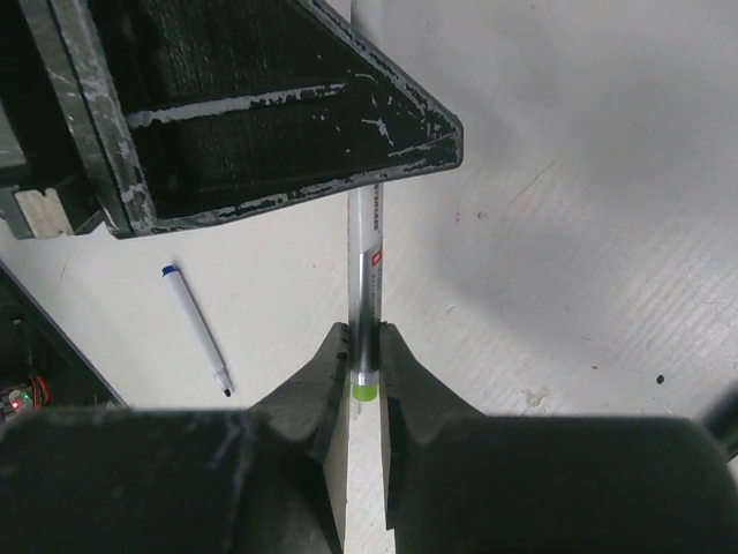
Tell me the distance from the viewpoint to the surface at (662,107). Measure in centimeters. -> 15.6 cm
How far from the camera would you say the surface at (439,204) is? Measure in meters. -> 0.197 m
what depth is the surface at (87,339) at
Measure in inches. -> 13.2 in
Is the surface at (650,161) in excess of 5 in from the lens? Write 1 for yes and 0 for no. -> 1
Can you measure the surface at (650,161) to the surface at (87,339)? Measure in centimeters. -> 37.0 cm
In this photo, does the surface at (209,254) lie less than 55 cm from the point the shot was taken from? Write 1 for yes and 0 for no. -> 1
